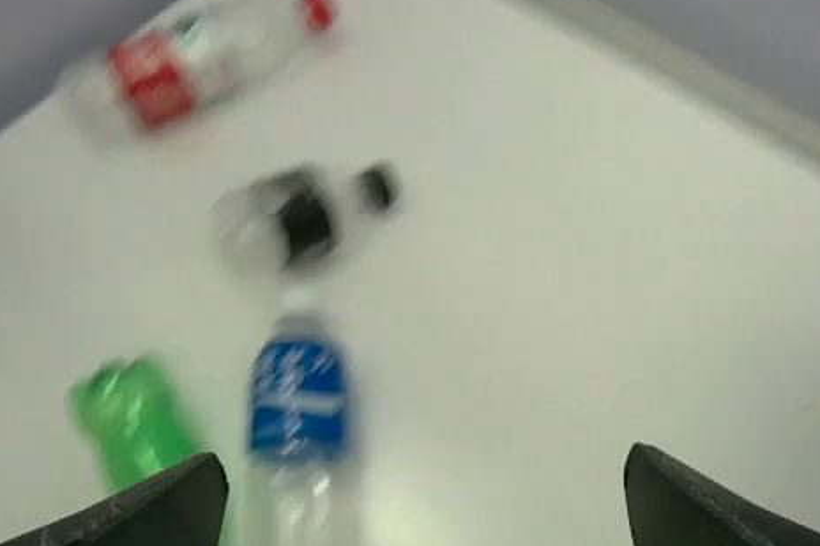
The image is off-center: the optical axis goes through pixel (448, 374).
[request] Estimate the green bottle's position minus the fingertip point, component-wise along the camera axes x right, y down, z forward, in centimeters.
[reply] (-19.9, 0.0, 29.0)
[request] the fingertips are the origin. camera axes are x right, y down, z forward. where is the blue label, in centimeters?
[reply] (-8.9, -0.1, 28.9)
